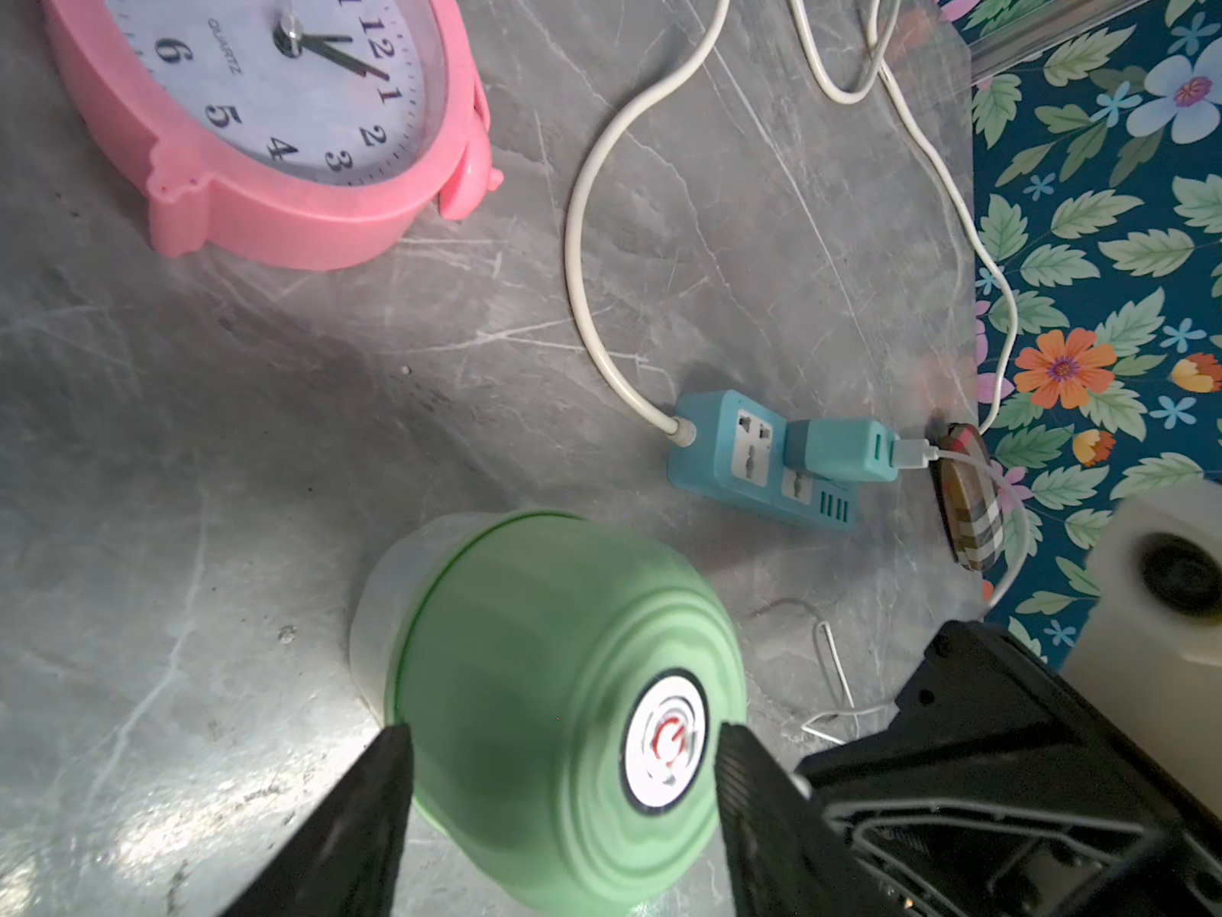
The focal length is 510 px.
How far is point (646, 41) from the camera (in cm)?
27.5
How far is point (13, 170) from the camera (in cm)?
13.0
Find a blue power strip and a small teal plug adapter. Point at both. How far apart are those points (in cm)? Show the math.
Blue power strip: pixel (728, 466), depth ≈ 26.6 cm
Small teal plug adapter: pixel (840, 450), depth ≈ 27.4 cm
Gap in the image plane ≈ 6.3 cm
Depth gap = 27.4 - 26.6 = 0.8 cm
Distance = √(gap in the image plane² + depth gap²) = √(6.3² + 0.8²) = 6.4 cm
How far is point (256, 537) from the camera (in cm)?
16.1
